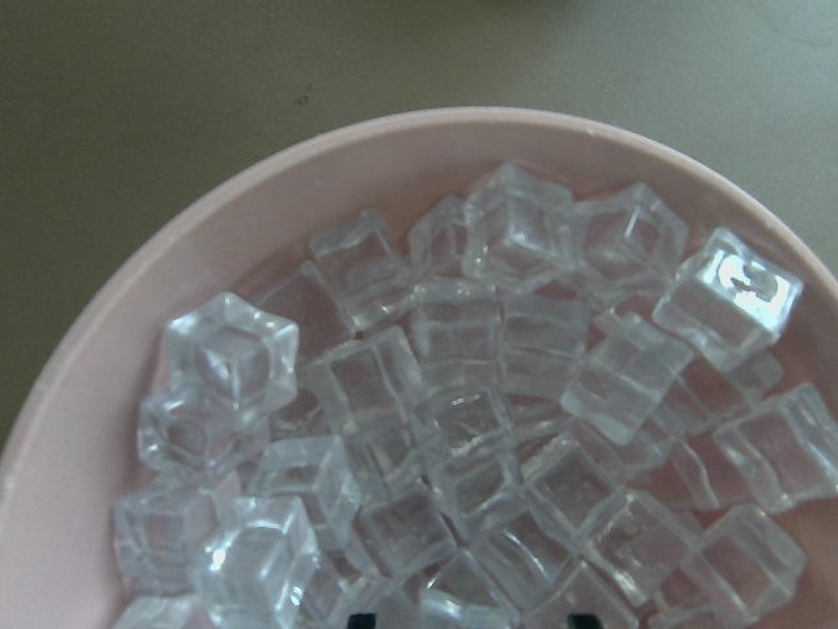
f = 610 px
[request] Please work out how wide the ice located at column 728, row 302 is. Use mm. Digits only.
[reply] 28
